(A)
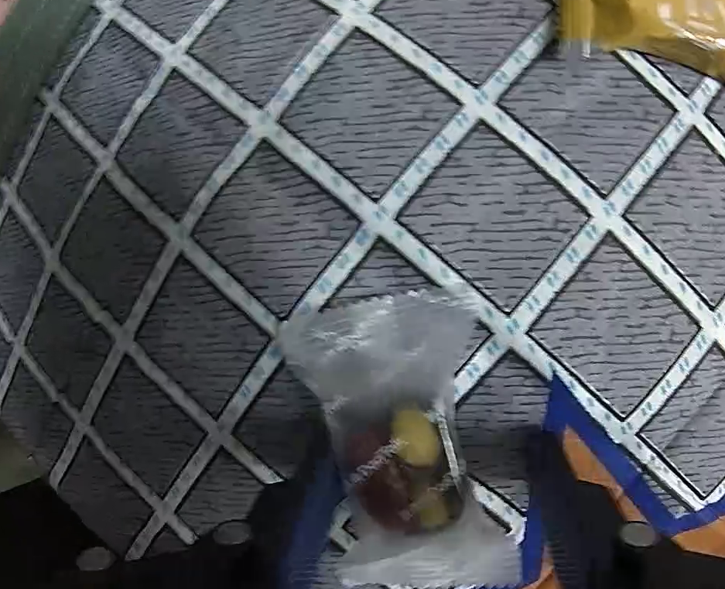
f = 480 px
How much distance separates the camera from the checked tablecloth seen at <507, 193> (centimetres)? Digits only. 11.4
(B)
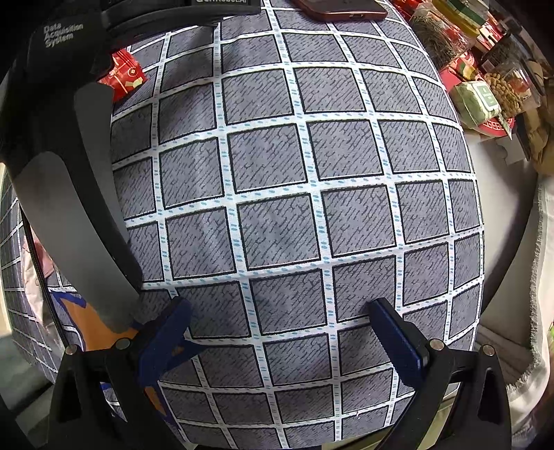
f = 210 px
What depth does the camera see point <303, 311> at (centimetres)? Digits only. 57.4
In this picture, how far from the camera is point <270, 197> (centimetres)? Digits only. 55.0
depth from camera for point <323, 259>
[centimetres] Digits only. 55.8
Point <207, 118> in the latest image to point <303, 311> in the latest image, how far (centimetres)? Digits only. 62.9
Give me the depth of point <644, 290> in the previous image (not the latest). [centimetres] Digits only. 10.9
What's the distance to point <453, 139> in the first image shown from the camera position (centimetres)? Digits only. 11.5
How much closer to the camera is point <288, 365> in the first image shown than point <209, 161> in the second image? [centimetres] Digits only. 41.5
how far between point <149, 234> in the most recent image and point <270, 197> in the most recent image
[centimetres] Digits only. 38.5
